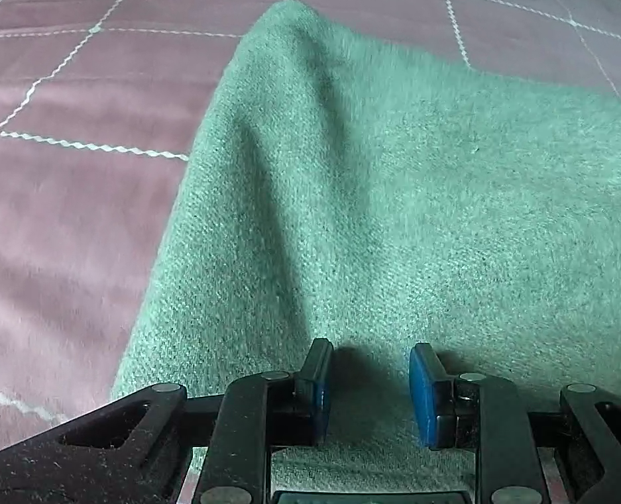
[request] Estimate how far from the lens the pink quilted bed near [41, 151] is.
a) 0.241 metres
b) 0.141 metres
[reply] a
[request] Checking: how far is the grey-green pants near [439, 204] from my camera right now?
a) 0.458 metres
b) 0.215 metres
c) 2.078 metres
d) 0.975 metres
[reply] b
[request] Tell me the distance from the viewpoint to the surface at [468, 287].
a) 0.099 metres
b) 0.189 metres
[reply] b
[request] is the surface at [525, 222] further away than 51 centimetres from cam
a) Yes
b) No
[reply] b
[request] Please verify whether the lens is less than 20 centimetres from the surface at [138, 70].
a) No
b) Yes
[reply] a
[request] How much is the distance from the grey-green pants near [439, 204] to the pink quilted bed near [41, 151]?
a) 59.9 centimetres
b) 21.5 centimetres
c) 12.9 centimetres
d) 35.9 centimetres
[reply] b
